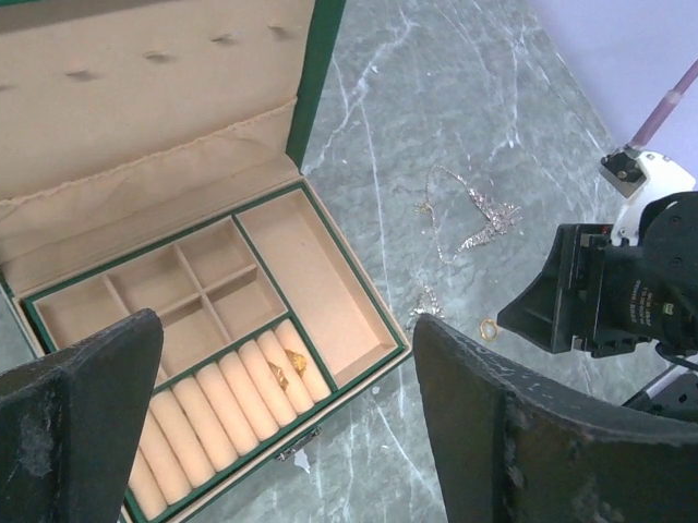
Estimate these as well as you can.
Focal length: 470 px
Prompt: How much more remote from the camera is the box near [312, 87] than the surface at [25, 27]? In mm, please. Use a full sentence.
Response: Compared with the surface at [25, 27], the box near [312, 87] is farther from the lens by 147 mm.

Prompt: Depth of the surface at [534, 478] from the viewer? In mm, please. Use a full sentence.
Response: From the viewpoint of this photo, the surface at [534, 478] is 73 mm away.

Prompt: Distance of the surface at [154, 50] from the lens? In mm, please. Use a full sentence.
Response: The surface at [154, 50] lies at roughly 233 mm from the camera.

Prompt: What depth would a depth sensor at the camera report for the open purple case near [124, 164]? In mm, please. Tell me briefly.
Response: I don't see an open purple case.

